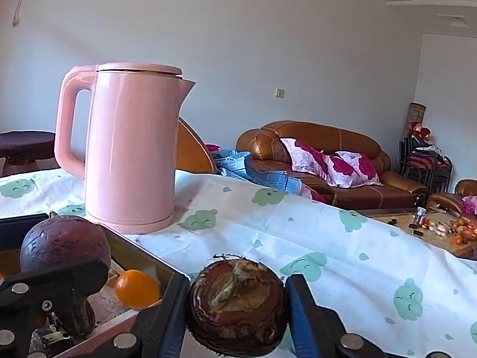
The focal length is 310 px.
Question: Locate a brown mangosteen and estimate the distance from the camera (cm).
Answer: (238, 311), 9.9 centimetres

